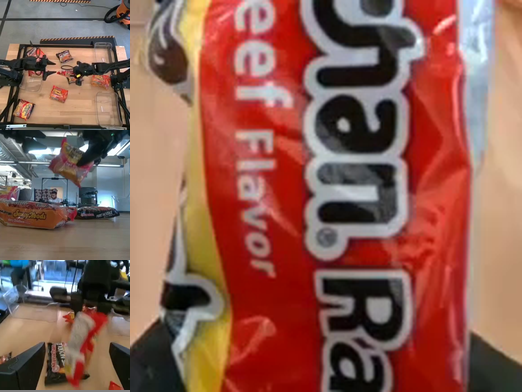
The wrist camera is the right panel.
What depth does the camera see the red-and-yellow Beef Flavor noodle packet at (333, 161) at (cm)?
It's roughly 6.5 cm from the lens.
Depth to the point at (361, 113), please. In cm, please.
Estimated at 6.4 cm.
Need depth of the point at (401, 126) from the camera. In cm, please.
Maybe 6.4 cm.
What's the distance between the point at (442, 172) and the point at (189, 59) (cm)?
It comes to 3.2 cm.
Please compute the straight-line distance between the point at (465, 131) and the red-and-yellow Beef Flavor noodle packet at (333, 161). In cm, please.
About 1.4 cm, straight-line.
